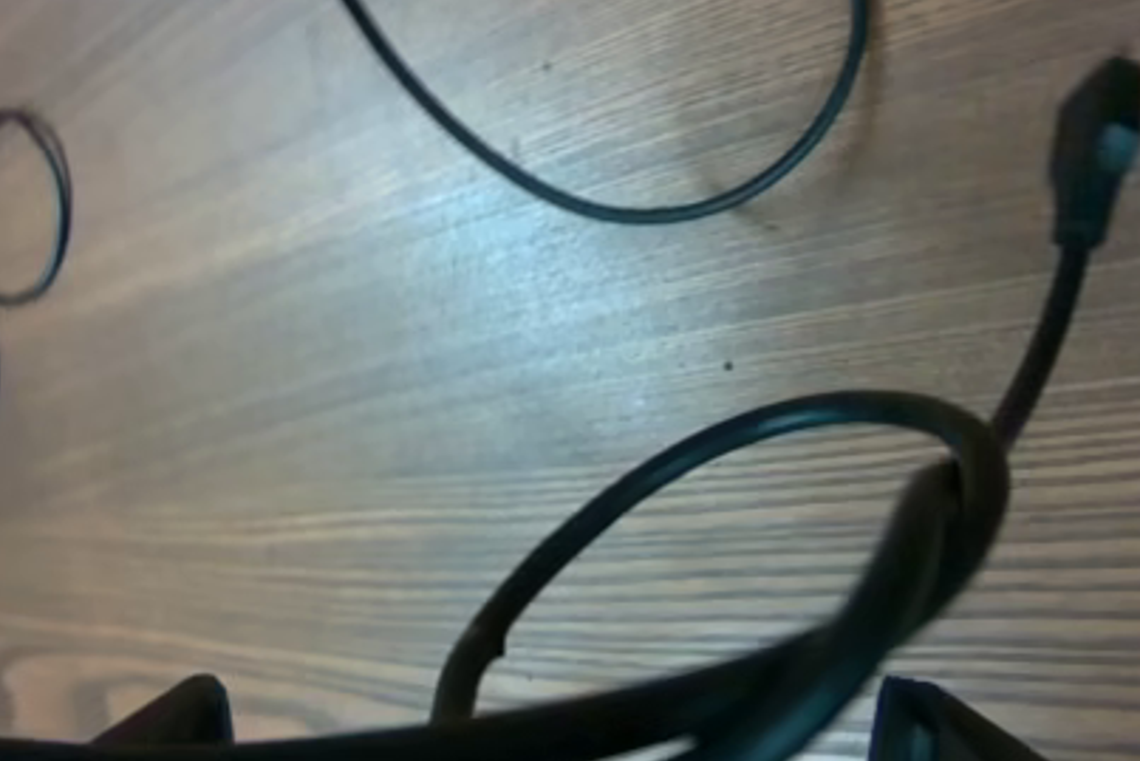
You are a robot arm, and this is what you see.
What is the maximum extent of the plug at (1076,162) (centimetres)? Number only. Answer: 5.6
Checking: how far is the plug at (1076,162) from my camera right now (centimetres)? Number only. Answer: 27.4
